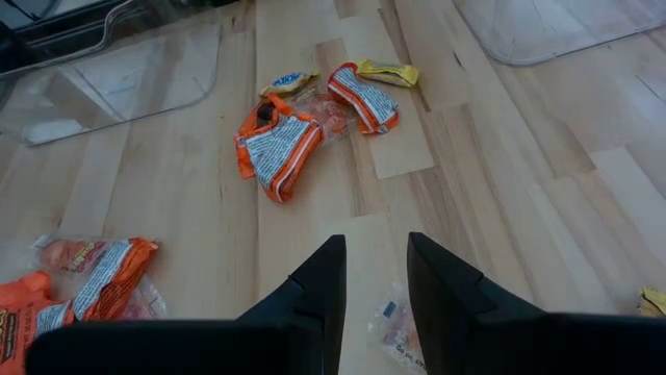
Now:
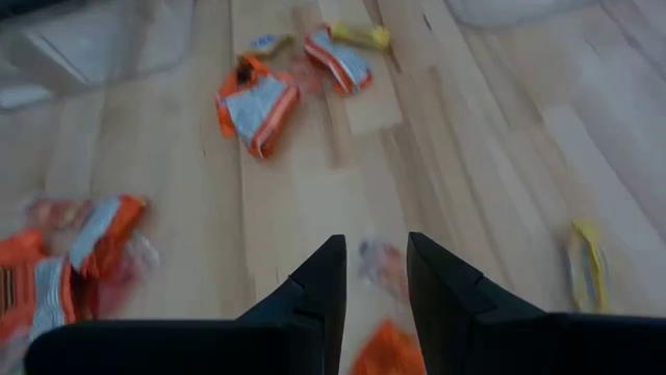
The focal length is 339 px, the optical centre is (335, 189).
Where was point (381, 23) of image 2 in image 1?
[409, 62]
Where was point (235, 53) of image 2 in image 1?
[257, 91]
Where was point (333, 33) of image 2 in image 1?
[358, 71]
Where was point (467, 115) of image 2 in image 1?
[505, 158]
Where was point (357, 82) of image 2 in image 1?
[383, 122]
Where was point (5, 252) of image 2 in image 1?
[12, 295]
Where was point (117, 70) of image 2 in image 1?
[141, 107]
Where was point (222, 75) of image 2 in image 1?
[243, 114]
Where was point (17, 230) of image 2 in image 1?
[28, 270]
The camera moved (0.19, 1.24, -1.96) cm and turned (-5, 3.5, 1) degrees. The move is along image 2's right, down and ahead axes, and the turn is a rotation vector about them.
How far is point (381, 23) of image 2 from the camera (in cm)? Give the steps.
Same point in image 1: (409, 62)
Lens distortion: small
With the camera's turn undone = (409, 62) rotated by (5, -3.5, -1) degrees = (387, 28)
Shift in x = 387 − 381 = 6 px, too small to triangulate
Depth ≈ 31.5 cm
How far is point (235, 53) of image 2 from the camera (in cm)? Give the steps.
Same point in image 1: (257, 91)
Lens distortion: small
With the camera's turn undone = (257, 91) rotated by (5, -3.5, -1) degrees = (230, 58)
Shift in x = 230 − 235 = -5 px, too small to triangulate
Depth ≈ 33.2 cm
